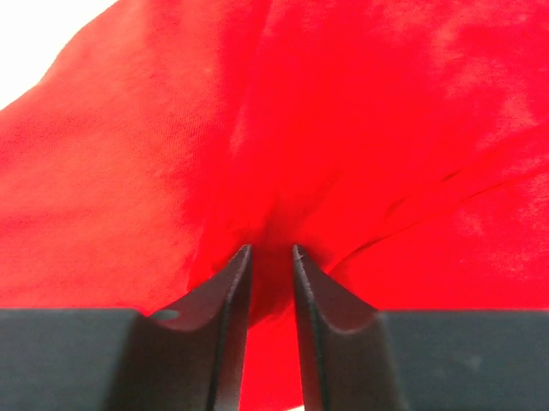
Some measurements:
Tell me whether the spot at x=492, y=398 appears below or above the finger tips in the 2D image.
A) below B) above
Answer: A
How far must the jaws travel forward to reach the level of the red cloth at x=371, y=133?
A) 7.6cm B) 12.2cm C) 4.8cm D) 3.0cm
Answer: D
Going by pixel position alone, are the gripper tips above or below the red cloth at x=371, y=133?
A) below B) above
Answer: A
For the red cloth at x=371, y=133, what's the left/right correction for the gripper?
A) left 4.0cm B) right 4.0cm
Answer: B
